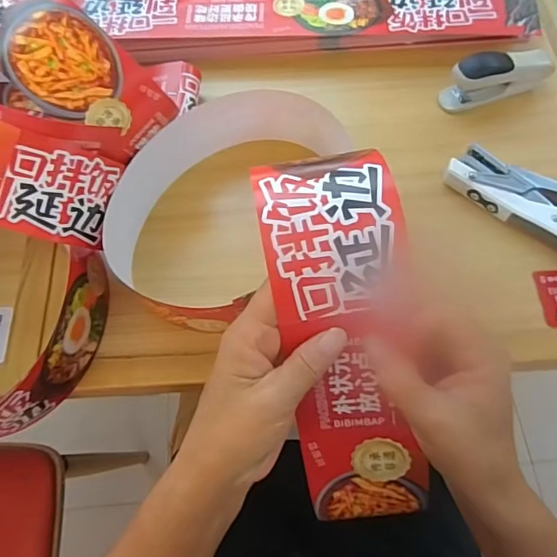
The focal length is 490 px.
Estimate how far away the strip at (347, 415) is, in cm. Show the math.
Edge pixels: (319, 159), (376, 517)
Physical size ≈ 23.2 cm
Apparent size = √((376 - 319)² + (517 - 159)²) = 363 px
Distance from the camera = focal length · physical size / apparent size = 490 · 23.2 / 363 = 31.3 cm
